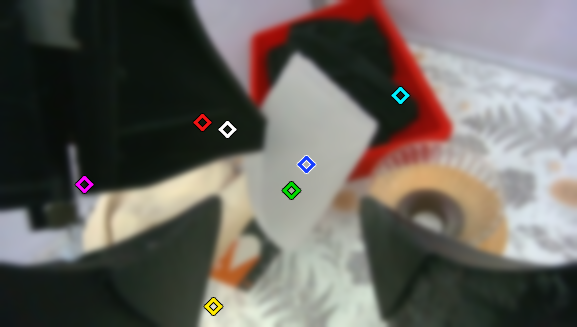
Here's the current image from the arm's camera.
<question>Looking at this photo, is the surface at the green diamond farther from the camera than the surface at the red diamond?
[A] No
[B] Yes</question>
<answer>[B] Yes</answer>
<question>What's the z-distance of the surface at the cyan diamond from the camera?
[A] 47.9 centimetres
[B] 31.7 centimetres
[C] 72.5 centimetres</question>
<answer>[A] 47.9 centimetres</answer>
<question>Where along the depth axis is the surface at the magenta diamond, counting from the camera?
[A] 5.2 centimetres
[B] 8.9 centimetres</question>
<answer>[B] 8.9 centimetres</answer>
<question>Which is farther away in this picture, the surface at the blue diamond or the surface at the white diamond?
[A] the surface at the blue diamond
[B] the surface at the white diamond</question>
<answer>[A] the surface at the blue diamond</answer>
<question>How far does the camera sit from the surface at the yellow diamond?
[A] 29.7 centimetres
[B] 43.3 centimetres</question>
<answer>[B] 43.3 centimetres</answer>
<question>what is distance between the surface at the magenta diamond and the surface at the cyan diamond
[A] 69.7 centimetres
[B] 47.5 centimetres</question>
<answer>[B] 47.5 centimetres</answer>
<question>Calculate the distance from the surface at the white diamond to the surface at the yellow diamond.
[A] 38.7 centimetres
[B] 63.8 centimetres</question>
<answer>[A] 38.7 centimetres</answer>
